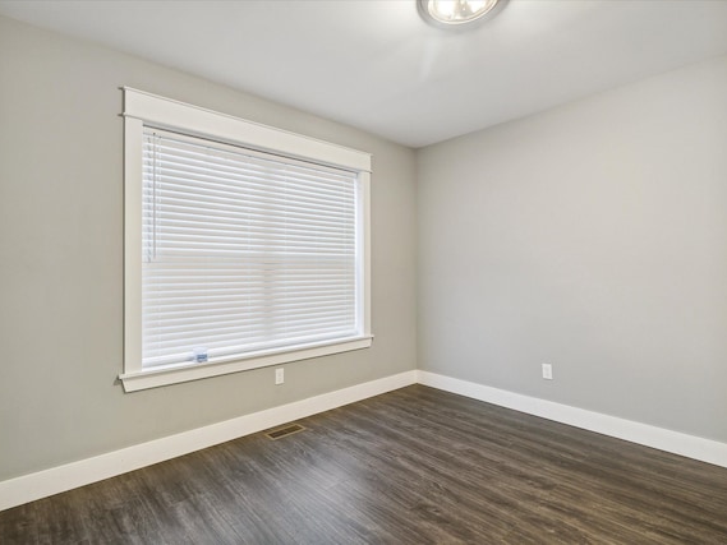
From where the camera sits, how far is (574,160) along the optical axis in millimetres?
2968

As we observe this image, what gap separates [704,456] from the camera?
2.40 metres

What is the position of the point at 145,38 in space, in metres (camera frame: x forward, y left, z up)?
(2.12, 1.25, 1.33)

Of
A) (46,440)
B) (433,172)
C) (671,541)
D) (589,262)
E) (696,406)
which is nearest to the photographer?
(671,541)

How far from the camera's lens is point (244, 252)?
111 inches

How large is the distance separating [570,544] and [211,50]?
3157 millimetres

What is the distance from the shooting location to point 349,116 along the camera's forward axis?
10.7 ft

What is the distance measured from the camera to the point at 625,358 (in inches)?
107

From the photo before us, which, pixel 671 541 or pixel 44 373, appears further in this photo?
pixel 44 373

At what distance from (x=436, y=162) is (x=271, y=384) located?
8.89 ft

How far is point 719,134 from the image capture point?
2.36 meters

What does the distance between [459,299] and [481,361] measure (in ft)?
2.06

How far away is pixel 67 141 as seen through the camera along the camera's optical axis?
81.2 inches

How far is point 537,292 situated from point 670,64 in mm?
1753

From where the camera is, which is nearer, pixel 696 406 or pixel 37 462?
pixel 37 462

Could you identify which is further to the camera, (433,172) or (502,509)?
(433,172)

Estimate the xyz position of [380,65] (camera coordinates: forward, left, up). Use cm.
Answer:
(244, -11, 134)

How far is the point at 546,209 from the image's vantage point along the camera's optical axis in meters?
3.14

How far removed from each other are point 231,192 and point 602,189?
2.74m

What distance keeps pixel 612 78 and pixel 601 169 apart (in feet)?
1.99

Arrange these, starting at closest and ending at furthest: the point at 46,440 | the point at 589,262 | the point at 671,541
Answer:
1. the point at 671,541
2. the point at 46,440
3. the point at 589,262

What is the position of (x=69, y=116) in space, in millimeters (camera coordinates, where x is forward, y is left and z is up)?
(2070, 1645, 872)

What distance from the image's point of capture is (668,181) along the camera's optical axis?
2.53 meters
